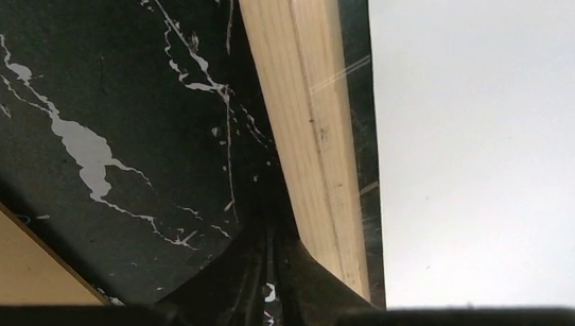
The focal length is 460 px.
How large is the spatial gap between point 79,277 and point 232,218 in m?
0.054

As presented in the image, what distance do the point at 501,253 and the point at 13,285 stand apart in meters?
0.175

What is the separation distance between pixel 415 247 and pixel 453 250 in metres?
0.017

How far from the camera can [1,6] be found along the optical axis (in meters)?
0.092

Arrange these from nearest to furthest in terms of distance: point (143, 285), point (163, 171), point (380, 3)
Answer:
1. point (380, 3)
2. point (163, 171)
3. point (143, 285)

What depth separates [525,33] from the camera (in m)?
0.119

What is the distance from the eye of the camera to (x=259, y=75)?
106 millimetres

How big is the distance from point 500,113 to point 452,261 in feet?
0.223

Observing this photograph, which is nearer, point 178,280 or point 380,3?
point 380,3

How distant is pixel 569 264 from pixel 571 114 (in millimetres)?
87

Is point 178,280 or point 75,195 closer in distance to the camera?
point 75,195

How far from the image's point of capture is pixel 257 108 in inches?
4.70

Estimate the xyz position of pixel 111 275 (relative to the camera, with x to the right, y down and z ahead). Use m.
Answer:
(-0.059, 0.038, 0.152)

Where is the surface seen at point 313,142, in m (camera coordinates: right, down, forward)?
(0.007, -0.005, 0.122)

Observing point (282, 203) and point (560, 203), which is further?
point (560, 203)

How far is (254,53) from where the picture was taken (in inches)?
4.03

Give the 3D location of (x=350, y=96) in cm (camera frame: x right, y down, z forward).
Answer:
(1.6, -1.7, 12.0)

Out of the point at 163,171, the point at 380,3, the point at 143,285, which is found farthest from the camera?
the point at 143,285

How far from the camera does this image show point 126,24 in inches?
3.91

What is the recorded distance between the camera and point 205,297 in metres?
0.082

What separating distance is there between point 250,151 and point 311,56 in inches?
1.28

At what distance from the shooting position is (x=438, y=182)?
14.8 cm

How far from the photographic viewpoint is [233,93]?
115 millimetres
